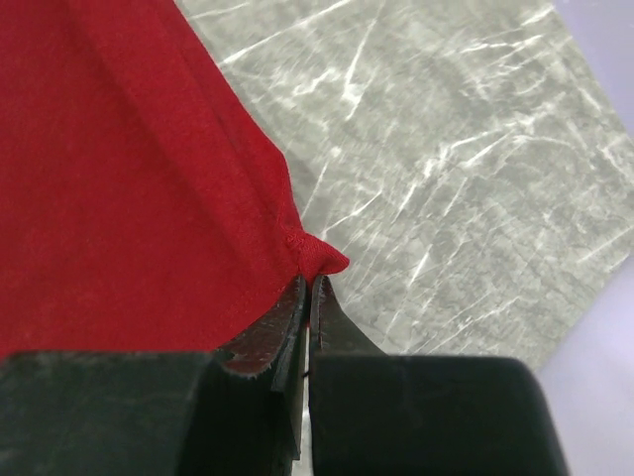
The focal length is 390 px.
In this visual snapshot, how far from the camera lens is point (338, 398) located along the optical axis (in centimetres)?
3.2

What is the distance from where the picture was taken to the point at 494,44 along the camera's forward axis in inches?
8.84

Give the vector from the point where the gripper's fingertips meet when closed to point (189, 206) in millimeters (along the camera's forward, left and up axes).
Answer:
(29, 57, 32)

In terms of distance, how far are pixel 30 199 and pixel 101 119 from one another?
0.144ft

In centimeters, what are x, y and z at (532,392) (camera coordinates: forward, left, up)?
(3.2, -1.7, -1.3)

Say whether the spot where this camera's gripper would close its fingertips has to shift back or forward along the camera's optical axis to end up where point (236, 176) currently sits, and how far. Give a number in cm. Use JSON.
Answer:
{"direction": "forward", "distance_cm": 3.2}

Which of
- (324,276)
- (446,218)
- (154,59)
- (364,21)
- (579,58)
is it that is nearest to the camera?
(324,276)

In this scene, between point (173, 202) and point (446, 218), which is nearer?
point (173, 202)

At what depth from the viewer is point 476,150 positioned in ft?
0.74

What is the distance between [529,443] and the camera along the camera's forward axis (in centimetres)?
2.9

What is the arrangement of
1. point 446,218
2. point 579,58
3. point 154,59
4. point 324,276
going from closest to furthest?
point 324,276 → point 154,59 → point 446,218 → point 579,58

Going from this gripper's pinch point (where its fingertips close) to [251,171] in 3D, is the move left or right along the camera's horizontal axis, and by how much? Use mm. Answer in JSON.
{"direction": "left", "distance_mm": 30}

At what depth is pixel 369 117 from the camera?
0.20 m

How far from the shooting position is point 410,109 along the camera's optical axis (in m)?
0.21

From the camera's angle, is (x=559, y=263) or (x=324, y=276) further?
(x=559, y=263)

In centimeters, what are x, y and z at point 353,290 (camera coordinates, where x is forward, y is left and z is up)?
(20.5, -1.5, -2.8)

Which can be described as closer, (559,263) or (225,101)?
(225,101)

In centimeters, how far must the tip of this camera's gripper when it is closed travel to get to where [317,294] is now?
2.9

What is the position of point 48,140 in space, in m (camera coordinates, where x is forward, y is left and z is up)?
(0.160, 0.115, 0.040)

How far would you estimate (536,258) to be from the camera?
9.53 inches

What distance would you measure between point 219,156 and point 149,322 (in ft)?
0.27

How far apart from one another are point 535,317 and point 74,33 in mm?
286

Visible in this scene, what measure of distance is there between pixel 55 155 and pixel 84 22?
5.6 cm

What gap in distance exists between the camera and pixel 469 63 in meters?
0.22

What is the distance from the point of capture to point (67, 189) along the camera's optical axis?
16.3 cm

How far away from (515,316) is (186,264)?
0.20 meters
